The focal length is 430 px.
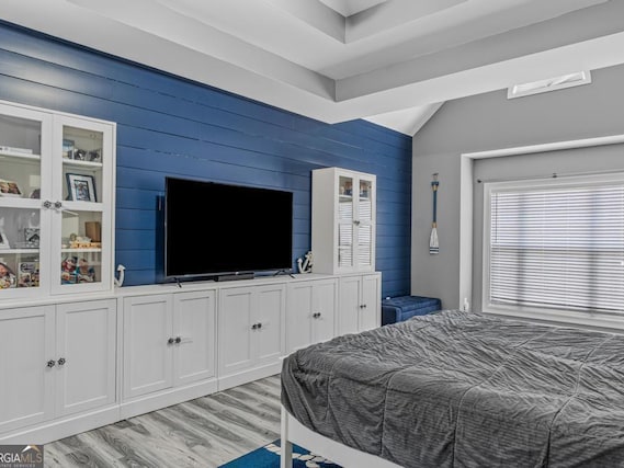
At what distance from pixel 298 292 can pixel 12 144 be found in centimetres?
243

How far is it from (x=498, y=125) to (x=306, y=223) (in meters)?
2.58

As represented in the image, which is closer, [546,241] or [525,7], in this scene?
[525,7]

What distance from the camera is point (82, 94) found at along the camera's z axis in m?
3.01

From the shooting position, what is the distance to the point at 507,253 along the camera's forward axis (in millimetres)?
5352

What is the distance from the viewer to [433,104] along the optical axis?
17.9 feet

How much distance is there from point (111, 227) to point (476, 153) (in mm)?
4209

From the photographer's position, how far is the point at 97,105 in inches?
121

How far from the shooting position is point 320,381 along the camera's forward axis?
201cm

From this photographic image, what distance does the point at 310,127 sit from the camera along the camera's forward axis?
4666 millimetres

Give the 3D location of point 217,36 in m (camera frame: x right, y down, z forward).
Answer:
(-0.67, -1.41, 3.12)

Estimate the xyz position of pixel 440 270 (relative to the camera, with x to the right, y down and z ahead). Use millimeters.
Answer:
(1671, 470, 5590)

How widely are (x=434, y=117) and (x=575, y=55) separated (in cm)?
269

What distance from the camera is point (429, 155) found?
574 centimetres

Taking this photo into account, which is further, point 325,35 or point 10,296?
point 325,35

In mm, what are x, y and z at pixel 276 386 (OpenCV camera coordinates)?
(-286, 1251, 3569)

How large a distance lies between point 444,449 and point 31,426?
230cm

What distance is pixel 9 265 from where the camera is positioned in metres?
2.54

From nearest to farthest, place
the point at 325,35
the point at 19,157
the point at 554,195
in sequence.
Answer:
the point at 19,157 < the point at 325,35 < the point at 554,195

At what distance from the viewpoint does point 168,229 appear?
3246 millimetres

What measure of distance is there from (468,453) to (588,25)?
108 inches

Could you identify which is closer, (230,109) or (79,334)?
(79,334)

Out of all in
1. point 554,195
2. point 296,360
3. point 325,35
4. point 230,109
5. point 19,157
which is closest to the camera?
point 296,360
